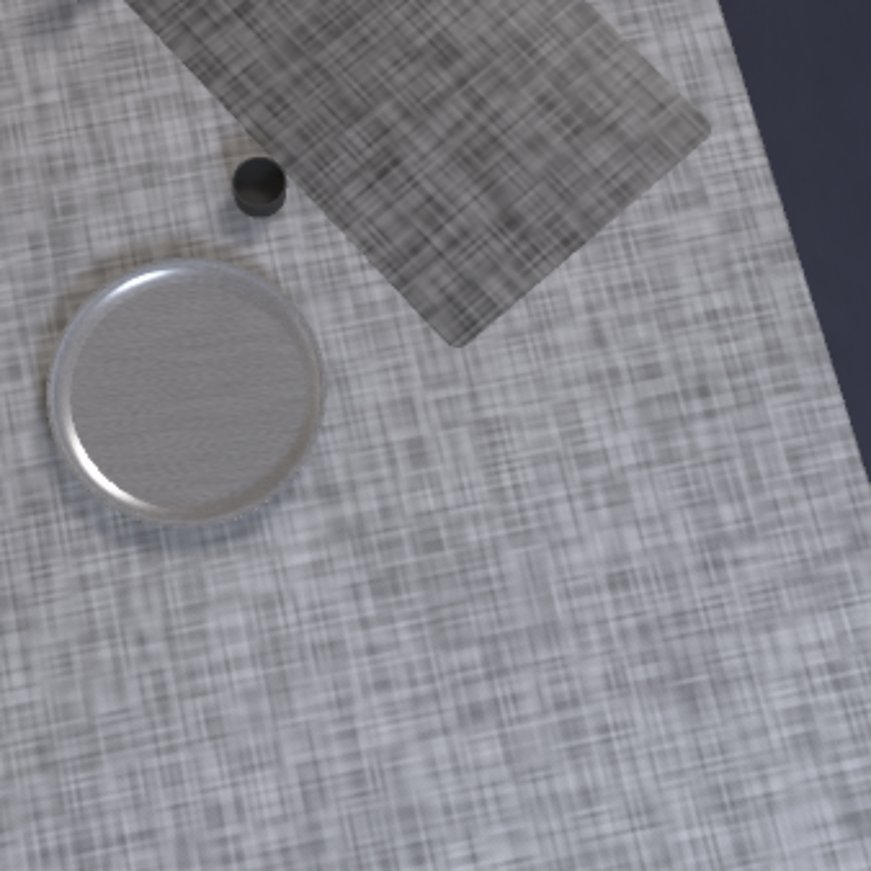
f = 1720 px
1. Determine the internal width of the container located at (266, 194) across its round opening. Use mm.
29
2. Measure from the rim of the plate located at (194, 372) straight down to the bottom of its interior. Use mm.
10
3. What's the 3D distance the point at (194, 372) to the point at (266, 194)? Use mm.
117
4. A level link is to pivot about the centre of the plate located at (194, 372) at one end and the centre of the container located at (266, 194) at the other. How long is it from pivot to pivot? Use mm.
130
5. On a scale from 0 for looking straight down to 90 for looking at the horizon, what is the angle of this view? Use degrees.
15
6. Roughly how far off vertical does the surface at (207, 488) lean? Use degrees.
90
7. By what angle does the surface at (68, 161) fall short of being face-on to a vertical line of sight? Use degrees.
0
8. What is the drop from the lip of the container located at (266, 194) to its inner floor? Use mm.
15
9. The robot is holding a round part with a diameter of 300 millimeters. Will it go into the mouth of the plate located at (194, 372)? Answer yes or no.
no
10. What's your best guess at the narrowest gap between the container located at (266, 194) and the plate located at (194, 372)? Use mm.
35
